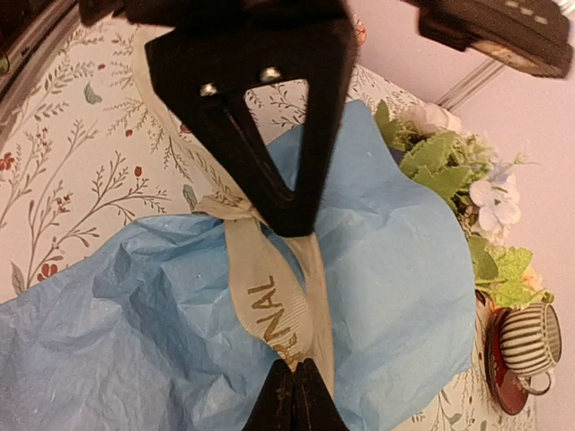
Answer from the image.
Q: what is distance of the spot at x=228, y=150 to the camera
A: 103 mm
Q: Range to the spot at x=104, y=147?
A: 195 mm
Q: Tell me the distance from the viewpoint to the spot at x=460, y=143.
A: 195 mm
Q: Is the camera more than 320 mm away from the spot at x=379, y=326?
A: No
Q: Measure how much further back the spot at x=118, y=53 is relative to the spot at x=383, y=288.
A: 92 mm
Q: Estimate the distance between the camera and the spot at x=368, y=233.
A: 149 mm
Q: How far apart are the spot at x=379, y=326 and the spot at x=368, y=233 in real space, point to point?
A: 47 mm
Q: Say how far the spot at x=228, y=150 is from the spot at x=460, y=143.
A: 175 mm
